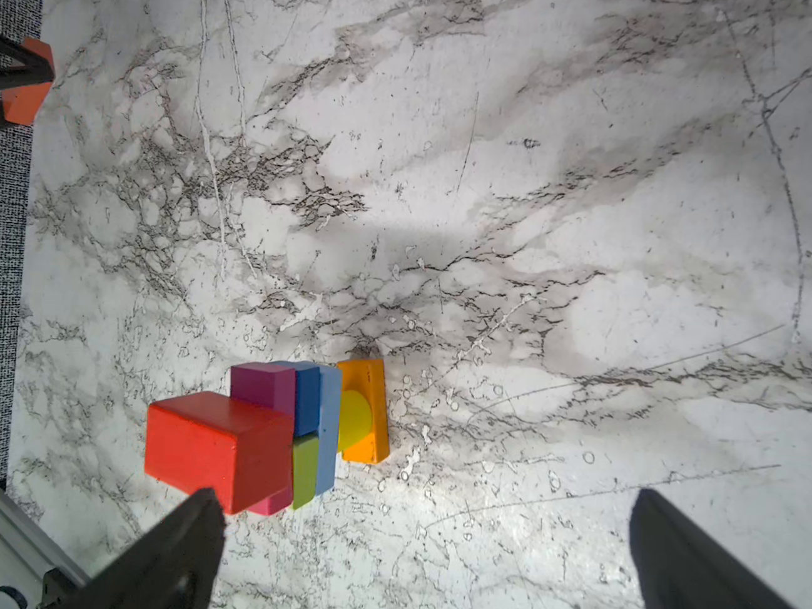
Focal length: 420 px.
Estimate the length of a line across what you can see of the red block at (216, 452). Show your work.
Actual size ≈ 6.3 cm
Edge pixels: (146, 447), (290, 458)
Size in the image = √((290 − 146)² + (458 − 447)²) = 144 px
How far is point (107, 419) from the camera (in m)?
0.43
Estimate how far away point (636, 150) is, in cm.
20.2
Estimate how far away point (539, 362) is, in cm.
22.1
